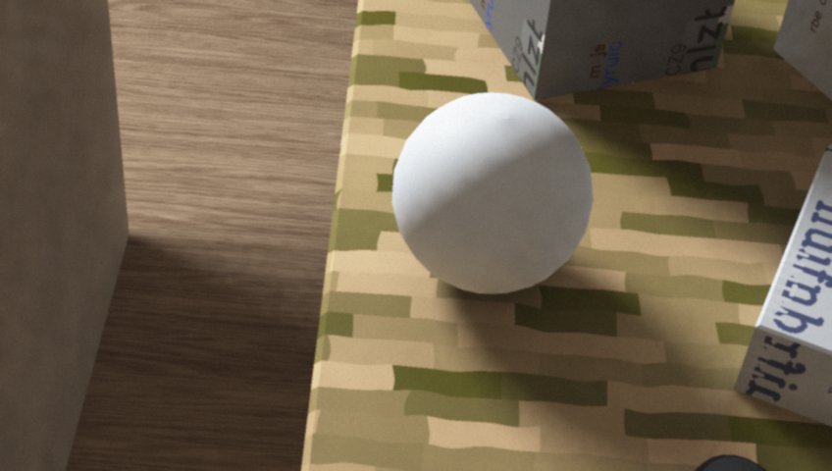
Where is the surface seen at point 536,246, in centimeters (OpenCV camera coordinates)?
(3.2, 0.3, 38.4)

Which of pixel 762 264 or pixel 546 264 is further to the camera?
pixel 762 264

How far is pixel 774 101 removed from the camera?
49.3 centimetres

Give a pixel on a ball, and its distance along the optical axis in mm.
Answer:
(493, 193), 377 mm

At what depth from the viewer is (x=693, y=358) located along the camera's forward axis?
40.4 centimetres

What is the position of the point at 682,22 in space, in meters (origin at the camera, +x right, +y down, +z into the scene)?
(0.090, -0.072, 0.482)

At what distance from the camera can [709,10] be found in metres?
0.482

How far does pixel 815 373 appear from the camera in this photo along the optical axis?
14.93 inches

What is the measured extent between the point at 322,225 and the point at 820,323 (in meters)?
1.032

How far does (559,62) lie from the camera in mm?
475

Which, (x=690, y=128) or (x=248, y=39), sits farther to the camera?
(x=248, y=39)

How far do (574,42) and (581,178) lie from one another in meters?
0.094

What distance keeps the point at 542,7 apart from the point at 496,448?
0.157m

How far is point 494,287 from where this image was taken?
0.394 m

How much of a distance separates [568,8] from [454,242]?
114 mm

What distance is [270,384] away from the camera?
1244mm

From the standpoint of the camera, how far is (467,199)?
37.8cm

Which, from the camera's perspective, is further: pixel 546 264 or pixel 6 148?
pixel 6 148
